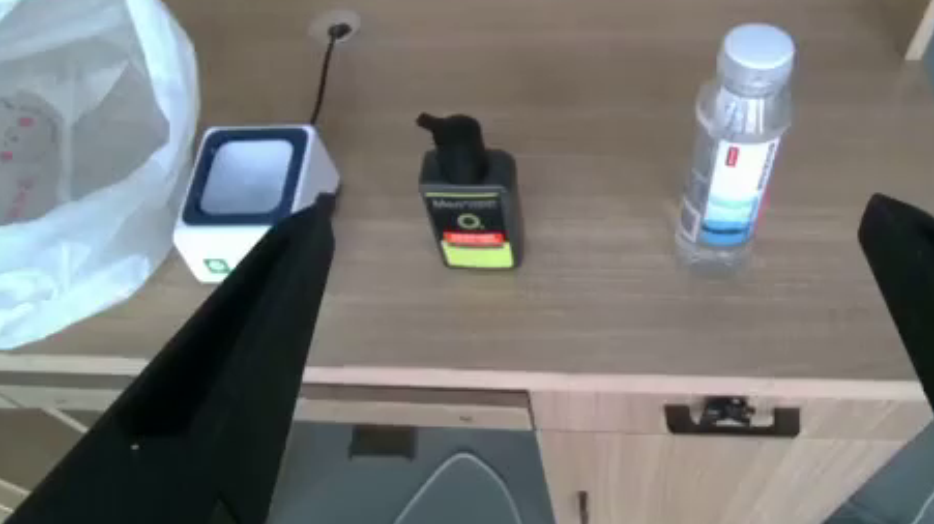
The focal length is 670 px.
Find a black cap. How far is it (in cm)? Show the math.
Pixel: (456, 131)
Edges: (445, 119), (478, 183)
Size in pixels = sqrt((478 - 445)^2 + (183 - 119)^2) = 72 px
True size: about 4.6 cm
Distance = focal length * true size / size in pixels = 670 * 4.6 / 72 = 42.8 cm
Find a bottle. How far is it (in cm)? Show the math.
Pixel: (742, 106)
Edges: (696, 141), (778, 154)
Size in pixels = sqrt((778 - 696)^2 + (154 - 141)^2) = 83 px
True size: about 4.6 cm
Distance = focal length * true size / size in pixels = 670 * 4.6 / 83 = 37.1 cm
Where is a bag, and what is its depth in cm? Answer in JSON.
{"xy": [38, 65], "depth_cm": 60.7}
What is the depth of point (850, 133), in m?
0.58
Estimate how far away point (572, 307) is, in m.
0.50
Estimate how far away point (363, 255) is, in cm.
53.7
